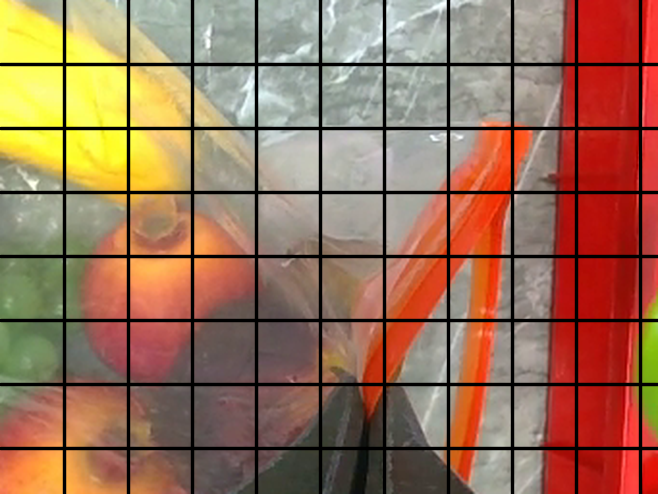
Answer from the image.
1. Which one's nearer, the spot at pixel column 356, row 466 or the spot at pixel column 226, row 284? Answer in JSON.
{"answer": "spot at pixel column 356, row 466"}
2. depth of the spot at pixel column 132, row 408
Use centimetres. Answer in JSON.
{"answer_cm": 27.6}
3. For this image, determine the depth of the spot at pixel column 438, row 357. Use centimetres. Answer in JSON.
{"answer_cm": 37.4}
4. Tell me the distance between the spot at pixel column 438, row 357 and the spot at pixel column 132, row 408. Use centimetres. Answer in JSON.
{"answer_cm": 15.9}
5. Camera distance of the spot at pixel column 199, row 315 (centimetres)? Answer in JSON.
{"answer_cm": 27.2}
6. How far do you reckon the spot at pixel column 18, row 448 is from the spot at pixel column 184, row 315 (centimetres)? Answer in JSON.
{"answer_cm": 7.2}
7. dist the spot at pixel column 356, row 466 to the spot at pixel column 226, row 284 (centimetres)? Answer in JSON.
{"answer_cm": 17.5}
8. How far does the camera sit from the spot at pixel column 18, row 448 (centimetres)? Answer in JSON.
{"answer_cm": 26.5}
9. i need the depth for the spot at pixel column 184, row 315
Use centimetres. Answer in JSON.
{"answer_cm": 27.1}
